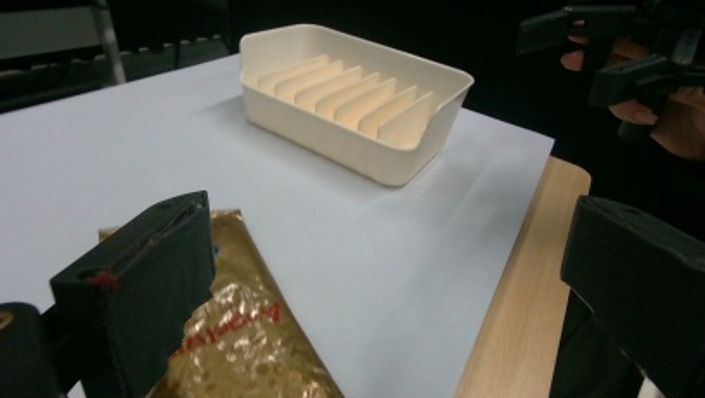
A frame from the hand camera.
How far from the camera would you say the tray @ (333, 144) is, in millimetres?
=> Approximately 382 mm.
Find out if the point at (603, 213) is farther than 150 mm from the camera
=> nope
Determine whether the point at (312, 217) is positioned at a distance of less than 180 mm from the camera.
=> nope
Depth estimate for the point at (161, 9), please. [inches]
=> Roughly 87.1 in.
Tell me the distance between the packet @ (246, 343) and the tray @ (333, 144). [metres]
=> ~0.225 m
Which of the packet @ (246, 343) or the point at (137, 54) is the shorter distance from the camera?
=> The packet @ (246, 343) is closer to the camera.
